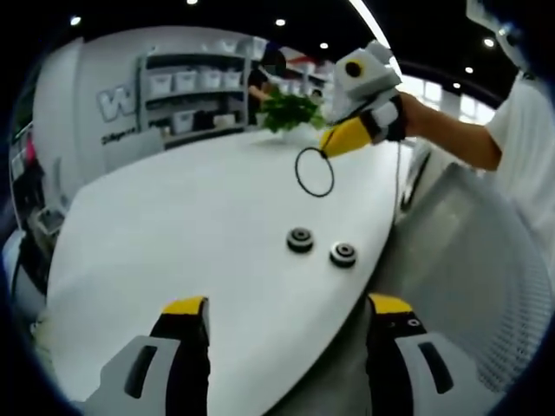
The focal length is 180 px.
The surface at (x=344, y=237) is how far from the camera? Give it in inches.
12.4 in.
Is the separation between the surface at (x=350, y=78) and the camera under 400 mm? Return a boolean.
True
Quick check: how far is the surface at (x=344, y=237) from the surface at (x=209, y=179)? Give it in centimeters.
42.5 cm.
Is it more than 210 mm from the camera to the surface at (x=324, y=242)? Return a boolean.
True
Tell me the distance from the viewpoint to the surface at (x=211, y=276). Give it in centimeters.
23.6 cm.
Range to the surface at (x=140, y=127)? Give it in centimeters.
164.2 cm.
